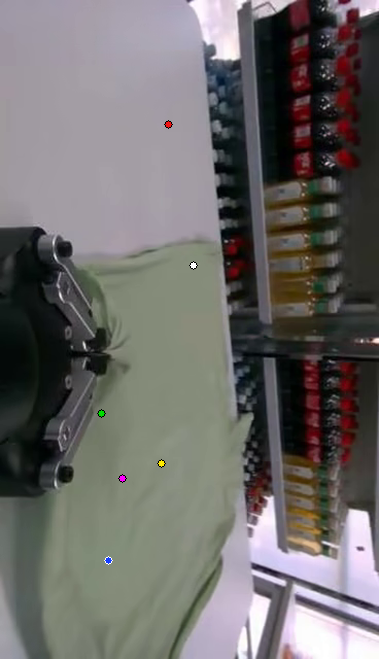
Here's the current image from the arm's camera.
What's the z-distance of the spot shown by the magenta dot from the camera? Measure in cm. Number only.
37.2
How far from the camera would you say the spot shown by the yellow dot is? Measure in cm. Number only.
44.1
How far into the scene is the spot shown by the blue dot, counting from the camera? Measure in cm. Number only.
35.6
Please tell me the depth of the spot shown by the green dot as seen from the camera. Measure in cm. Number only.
34.2
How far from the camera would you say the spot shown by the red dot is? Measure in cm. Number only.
44.1
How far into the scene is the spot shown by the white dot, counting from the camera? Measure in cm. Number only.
50.3
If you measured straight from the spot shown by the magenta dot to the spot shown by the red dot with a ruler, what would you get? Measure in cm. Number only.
44.0
